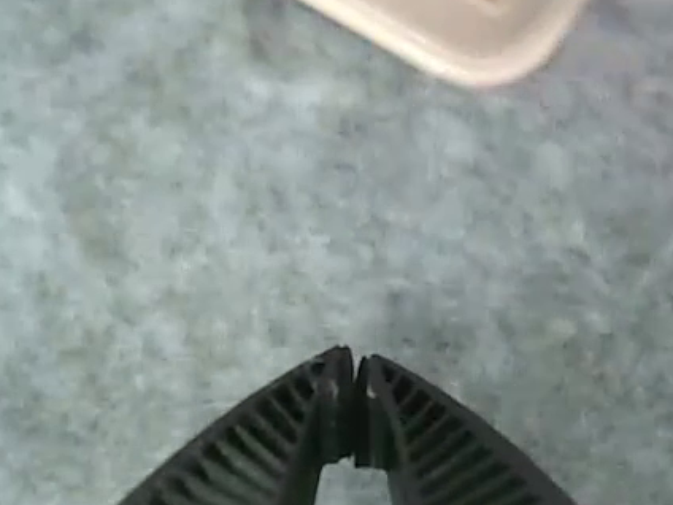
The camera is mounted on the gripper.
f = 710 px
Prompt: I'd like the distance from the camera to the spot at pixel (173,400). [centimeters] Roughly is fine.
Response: 14

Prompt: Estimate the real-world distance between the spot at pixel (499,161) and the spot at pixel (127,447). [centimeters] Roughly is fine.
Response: 9

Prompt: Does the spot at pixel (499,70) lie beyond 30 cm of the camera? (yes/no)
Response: no

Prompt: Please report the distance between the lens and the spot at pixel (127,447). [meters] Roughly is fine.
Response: 0.14

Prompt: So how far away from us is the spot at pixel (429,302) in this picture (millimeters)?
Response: 141

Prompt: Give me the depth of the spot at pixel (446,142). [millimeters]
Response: 146

